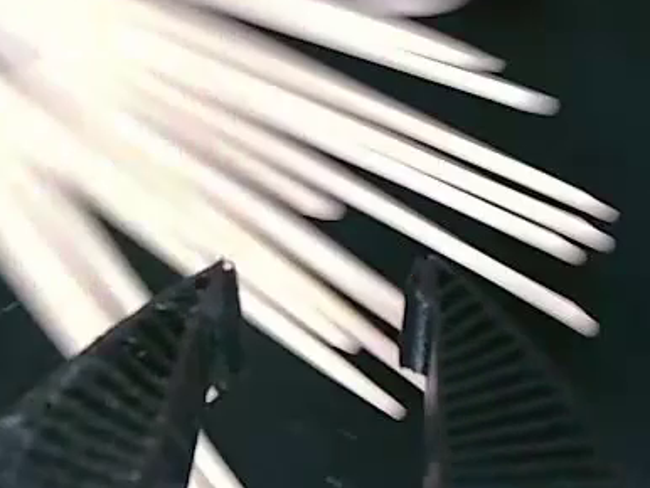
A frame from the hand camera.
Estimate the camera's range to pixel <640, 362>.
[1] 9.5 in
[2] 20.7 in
[1]
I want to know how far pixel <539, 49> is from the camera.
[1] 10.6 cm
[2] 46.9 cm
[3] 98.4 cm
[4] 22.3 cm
[4]
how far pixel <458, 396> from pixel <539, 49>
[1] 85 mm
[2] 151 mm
[2]
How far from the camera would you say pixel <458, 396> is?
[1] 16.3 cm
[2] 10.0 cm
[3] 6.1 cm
[2]
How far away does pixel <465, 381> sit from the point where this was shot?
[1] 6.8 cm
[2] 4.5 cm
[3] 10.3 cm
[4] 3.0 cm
[3]
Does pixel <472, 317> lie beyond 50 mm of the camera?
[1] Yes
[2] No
[1]
